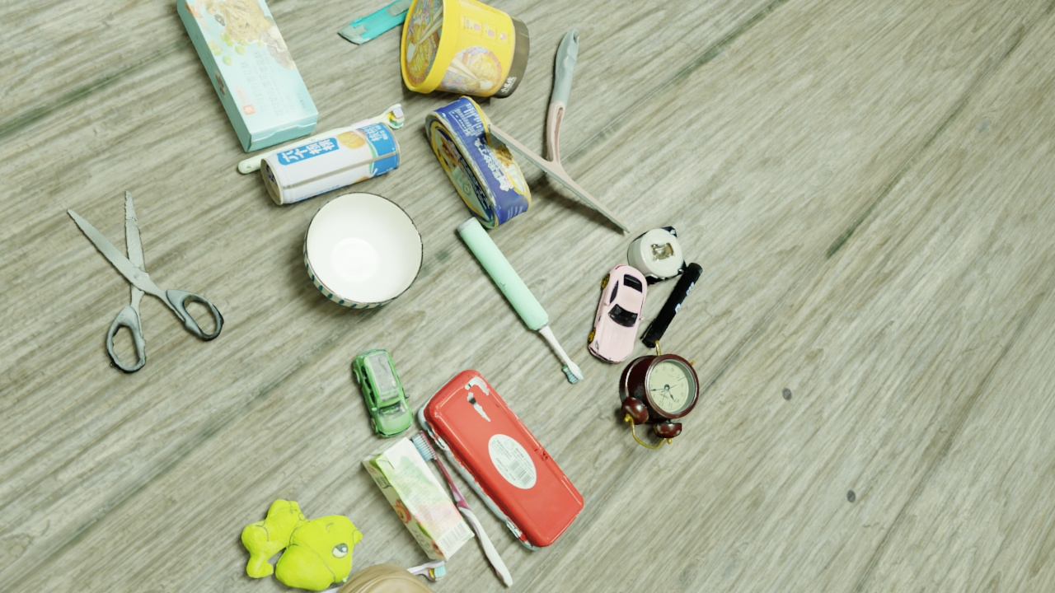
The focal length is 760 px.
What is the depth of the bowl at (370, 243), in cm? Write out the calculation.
Edges: (303, 250), (423, 250)
Real size ≈ 12.2 cm
Apparent size = 423 - 303 = 120 px
Depth = focal length · real size / apparent size = 760 · 12.2 / 120 = 77.3 cm
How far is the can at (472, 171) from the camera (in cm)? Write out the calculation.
Edges: (442, 106), (512, 218)
Real size ≈ 14.8 cm
Apparent size = √((512 - 442)² + (218 - 106)²) = 132 px
Depth = focal length · real size / apparent size = 760 · 14.8 / 132 = 85.2 cm
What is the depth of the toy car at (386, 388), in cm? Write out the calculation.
Edges: (368, 351), (398, 434)
Real size ≈ 9.0 cm
Apparent size = √((398 - 368)² + (434 - 351)²) = 88 px
Depth = focal length · real size / apparent size = 760 · 9.0 / 88 = 77.7 cm
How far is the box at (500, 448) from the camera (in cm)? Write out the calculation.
Edges: (440, 388), (563, 532)
Real size ≈ 20.1 cm
Apparent size = √((563 - 440)² + (532 - 388)²) = 189 px
Depth = focal length · real size / apparent size = 760 · 20.1 / 189 = 80.8 cm
